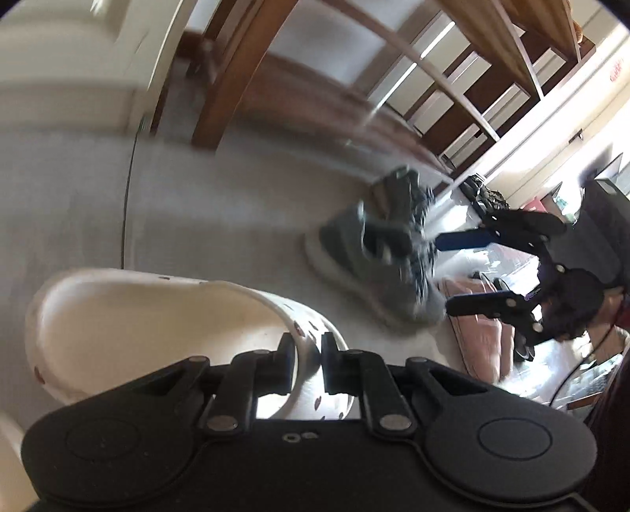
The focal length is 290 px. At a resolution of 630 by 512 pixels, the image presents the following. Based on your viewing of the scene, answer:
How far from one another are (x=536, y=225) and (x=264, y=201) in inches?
11.98

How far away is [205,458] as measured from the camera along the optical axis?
47 mm

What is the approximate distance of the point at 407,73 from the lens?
2.276 ft

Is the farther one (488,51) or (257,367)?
(488,51)

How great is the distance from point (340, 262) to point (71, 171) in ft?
1.11

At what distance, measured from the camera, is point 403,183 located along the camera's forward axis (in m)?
0.52

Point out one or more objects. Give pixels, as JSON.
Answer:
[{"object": "white slipper", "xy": [157, 315]}, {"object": "grey sneaker", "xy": [377, 256]}]

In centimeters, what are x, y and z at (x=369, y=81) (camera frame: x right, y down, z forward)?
(17.4, -56.5, 71.8)

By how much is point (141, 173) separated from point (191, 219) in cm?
8.4

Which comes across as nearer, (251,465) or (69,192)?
(251,465)

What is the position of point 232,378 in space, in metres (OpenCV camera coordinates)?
(-0.023, 0.031, 0.079)

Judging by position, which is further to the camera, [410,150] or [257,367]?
[410,150]

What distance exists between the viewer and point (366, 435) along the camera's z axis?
58 mm

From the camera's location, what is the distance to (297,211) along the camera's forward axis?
1.255ft

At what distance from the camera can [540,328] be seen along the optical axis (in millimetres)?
183

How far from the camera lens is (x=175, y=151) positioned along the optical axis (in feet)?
1.03

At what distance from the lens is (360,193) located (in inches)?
20.35
